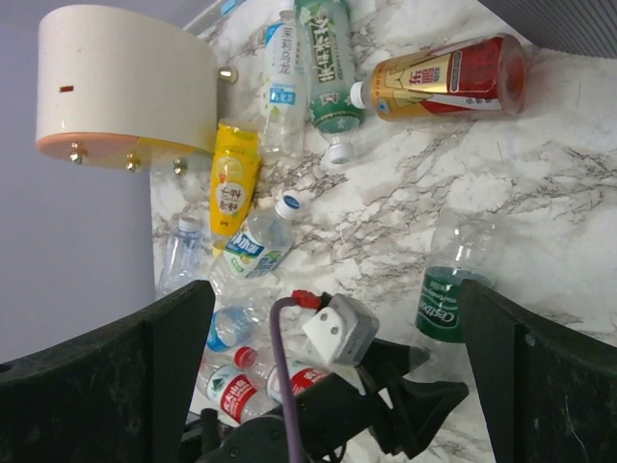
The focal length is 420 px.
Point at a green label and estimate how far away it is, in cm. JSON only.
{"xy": [438, 317], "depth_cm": 38.9}
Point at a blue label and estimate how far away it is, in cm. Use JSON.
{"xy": [281, 96], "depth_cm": 53.8}
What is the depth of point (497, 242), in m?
0.42
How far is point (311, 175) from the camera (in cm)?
58.2
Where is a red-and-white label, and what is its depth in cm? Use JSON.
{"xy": [230, 391], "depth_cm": 61.2}
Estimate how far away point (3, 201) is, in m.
0.73
